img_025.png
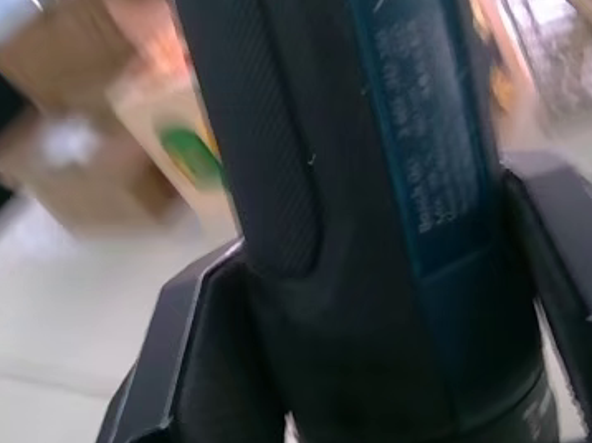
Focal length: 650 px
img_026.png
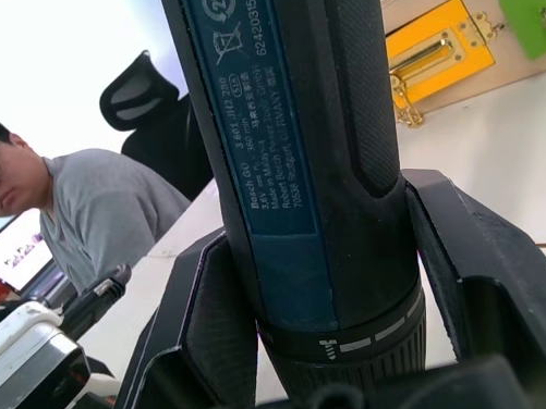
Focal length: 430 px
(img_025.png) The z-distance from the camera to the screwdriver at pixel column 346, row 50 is 6.2 centimetres.
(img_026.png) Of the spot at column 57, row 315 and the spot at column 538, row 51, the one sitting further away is the spot at column 538, row 51.
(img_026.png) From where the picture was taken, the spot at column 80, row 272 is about 101.8 centimetres away.
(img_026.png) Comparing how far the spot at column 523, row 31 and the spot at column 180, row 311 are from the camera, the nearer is the spot at column 180, row 311.
